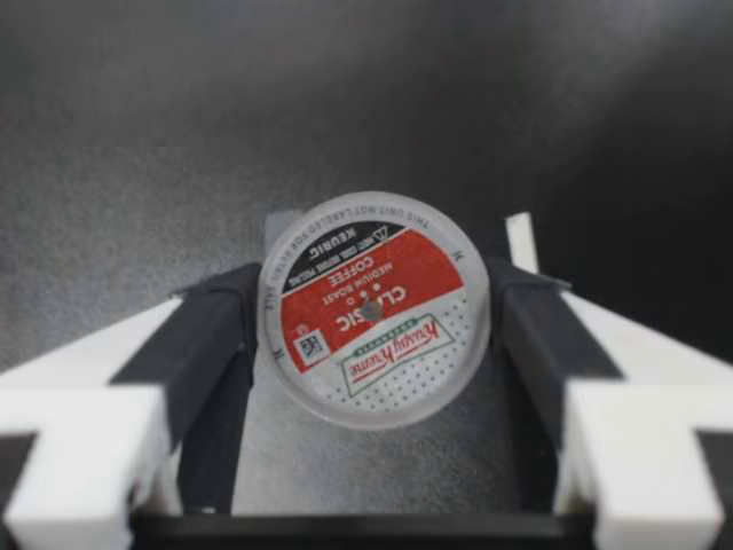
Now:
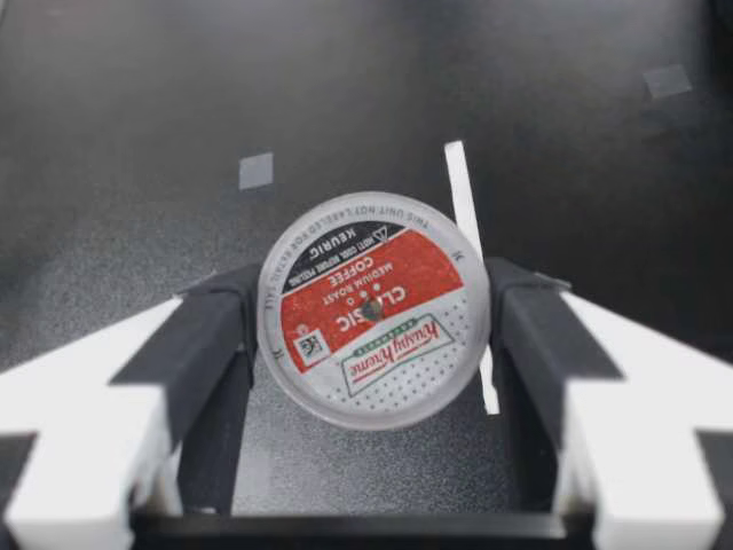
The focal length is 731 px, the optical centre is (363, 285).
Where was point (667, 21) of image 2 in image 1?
out of view
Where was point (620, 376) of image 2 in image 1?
on the gripper
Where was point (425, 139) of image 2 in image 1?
[484, 207]
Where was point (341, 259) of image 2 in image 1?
moved
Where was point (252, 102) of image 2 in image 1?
[276, 139]
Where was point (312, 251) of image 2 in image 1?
moved
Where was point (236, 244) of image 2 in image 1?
hidden
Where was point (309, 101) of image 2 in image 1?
[344, 143]
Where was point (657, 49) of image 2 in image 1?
out of view
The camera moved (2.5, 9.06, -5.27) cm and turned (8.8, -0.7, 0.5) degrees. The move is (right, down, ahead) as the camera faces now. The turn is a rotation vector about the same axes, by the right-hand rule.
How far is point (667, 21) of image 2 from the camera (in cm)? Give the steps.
Same point in image 1: out of view, so can't triangulate
Estimated depth ≈ 37.8 cm
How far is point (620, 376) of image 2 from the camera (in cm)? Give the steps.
Same point in image 1: it moves with the camera, so can't triangulate
Estimated depth ≈ 7.2 cm
